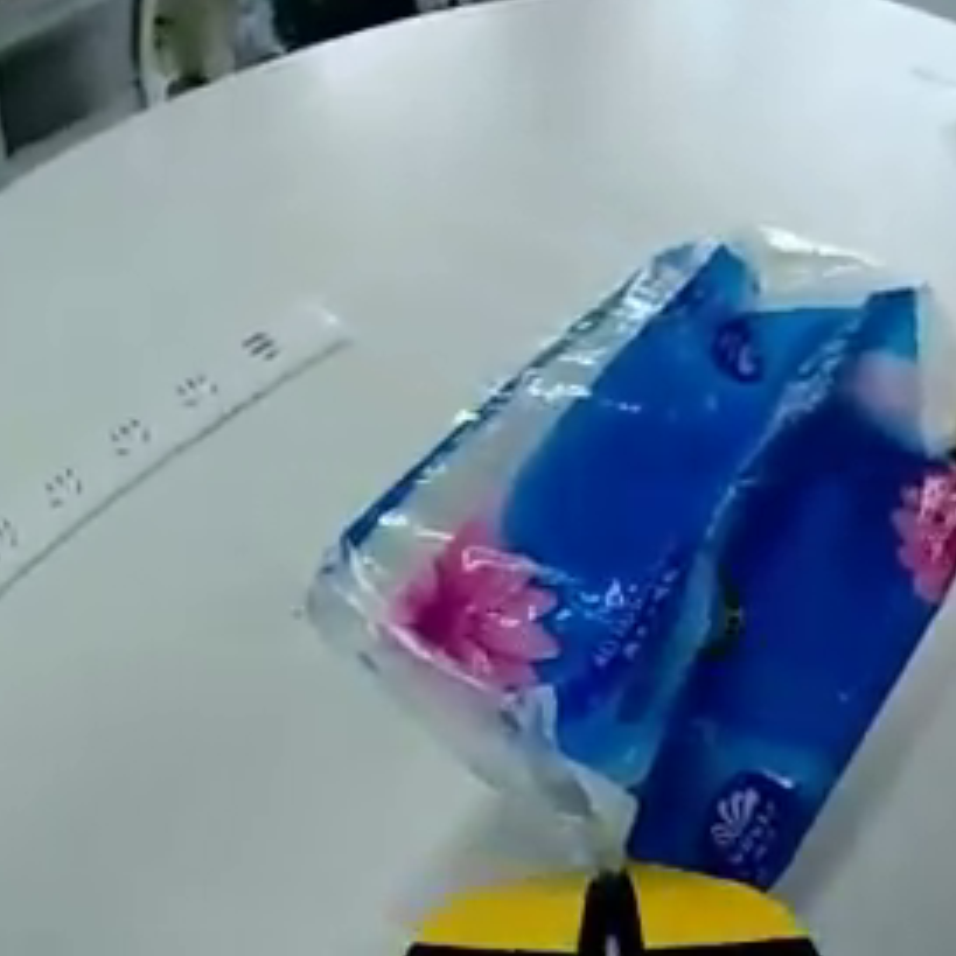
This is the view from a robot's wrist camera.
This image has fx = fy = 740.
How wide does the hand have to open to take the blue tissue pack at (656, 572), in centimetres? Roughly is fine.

My estimate is 11 centimetres.

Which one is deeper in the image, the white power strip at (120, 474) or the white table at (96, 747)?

The white power strip is deeper.

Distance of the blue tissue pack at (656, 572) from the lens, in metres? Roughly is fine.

Close to 0.14 metres.

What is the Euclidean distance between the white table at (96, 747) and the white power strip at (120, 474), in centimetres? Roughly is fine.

Around 14 centimetres, point to point.

